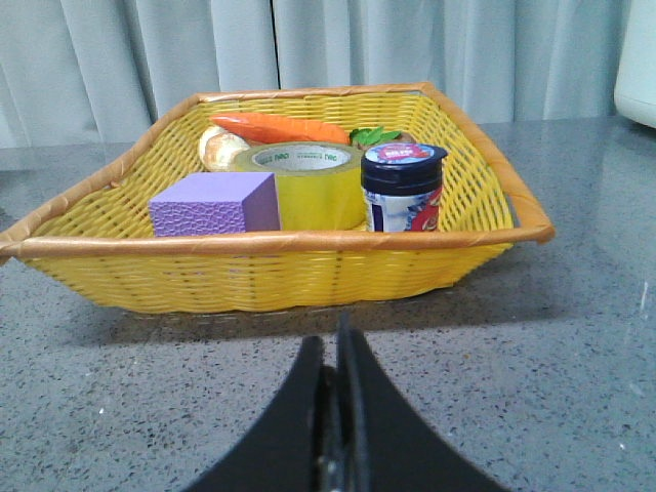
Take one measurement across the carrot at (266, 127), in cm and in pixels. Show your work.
Actual span ≈ 12.1 cm
Edge pixels: (222, 127), (341, 129)
Span in pixels = √((341 - 222)² + (129 - 127)²) = 119 px
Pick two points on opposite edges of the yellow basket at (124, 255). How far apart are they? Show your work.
Actual span ≈ 28.9 cm
Edge pixels: (32, 211), (527, 188)
Span in pixels = √((527 - 32)² + (211 - 188)²) = 496 px
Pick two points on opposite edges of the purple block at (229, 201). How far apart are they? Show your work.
Actual span ≈ 7.9 cm
Edge pixels: (149, 207), (275, 198)
Span in pixels = √((275 - 149)² + (207 - 198)²) = 126 px
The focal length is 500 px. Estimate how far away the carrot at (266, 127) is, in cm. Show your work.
Depth = focal length × actual span / span in pixels = 500 × 12.1 / 119 = 50.8 cm
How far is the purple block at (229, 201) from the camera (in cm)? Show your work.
Depth = focal length × actual span / span in pixels = 500 × 7.9 / 126 = 31.3 cm
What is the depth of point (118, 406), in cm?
24.2
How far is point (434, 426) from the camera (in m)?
0.217
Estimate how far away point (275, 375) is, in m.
0.255
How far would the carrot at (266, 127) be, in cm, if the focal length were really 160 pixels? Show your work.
Depth = focal length × actual span / span in pixels = 160 × 12.1 / 119 = 16.3 cm
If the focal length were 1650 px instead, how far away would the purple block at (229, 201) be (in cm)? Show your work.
Depth = focal length × actual span / span in pixels = 1650 × 7.9 / 126 = 103.5 cm
